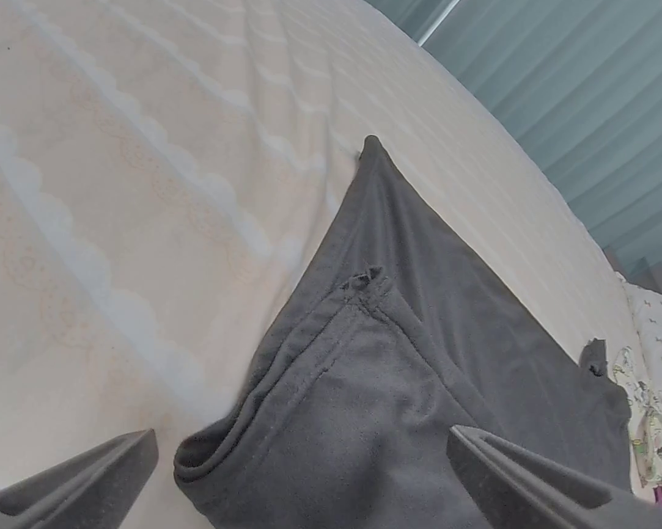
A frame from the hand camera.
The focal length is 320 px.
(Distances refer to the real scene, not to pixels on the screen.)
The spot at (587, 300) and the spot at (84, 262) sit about 31 inches from each other.
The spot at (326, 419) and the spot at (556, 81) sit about 67 inches from each other.
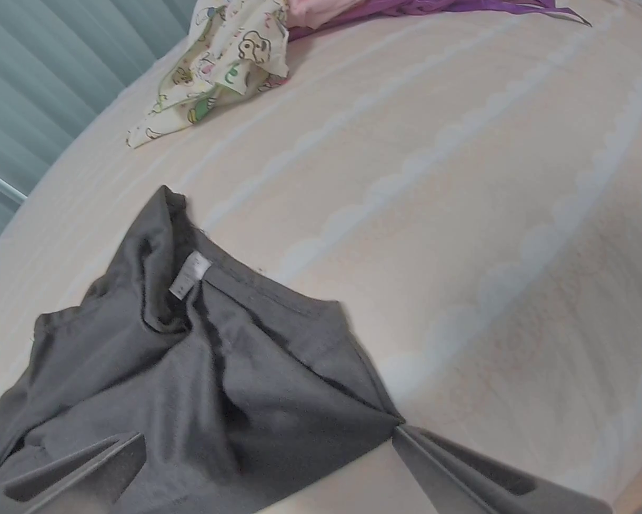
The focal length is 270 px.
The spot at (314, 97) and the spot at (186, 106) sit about 6 inches from each other.
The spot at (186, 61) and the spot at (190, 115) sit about 3 inches from each other.
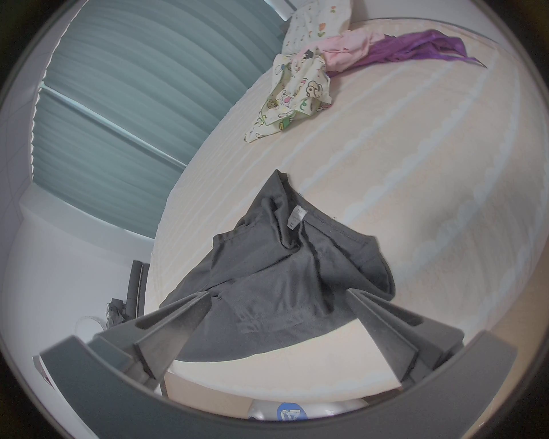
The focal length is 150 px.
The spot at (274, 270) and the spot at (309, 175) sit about 5 inches from each other.
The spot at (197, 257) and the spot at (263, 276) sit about 10 inches from each other.
